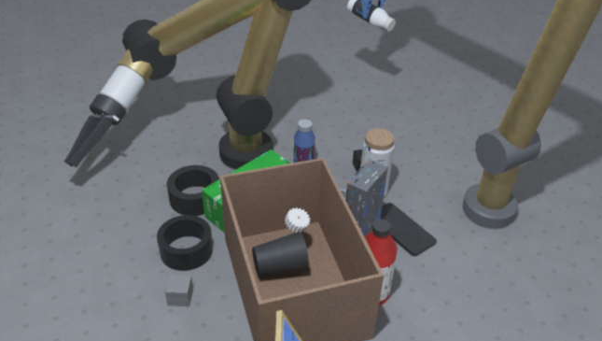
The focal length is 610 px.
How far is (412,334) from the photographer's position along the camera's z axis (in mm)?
1069

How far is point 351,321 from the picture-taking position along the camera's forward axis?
100.7 centimetres

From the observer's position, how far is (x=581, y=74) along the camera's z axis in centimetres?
175.6

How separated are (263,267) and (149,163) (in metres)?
0.445

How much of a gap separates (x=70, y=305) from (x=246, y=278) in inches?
13.71

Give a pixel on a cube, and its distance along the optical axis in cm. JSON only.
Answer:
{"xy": [179, 291], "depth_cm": 108.4}

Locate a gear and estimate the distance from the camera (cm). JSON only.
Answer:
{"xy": [297, 220], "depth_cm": 114.1}

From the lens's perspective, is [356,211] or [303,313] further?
[356,211]

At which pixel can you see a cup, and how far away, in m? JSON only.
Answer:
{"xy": [281, 255], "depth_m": 1.116}

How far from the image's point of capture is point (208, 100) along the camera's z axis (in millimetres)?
1606

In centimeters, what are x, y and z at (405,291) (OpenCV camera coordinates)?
(19.6, 22.7, 114.1)

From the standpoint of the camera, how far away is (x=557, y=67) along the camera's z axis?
1.012m

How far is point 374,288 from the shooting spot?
96.5 centimetres

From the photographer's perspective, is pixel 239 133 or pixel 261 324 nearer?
pixel 261 324

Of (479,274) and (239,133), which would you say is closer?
(479,274)

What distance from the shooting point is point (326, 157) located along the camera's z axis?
1.439 metres

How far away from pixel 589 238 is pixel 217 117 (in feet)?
2.971

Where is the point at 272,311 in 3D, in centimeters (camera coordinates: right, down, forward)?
(-4.4, 21.3, 92.5)

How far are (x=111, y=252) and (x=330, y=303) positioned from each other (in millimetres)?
484

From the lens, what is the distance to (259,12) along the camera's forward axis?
1216mm
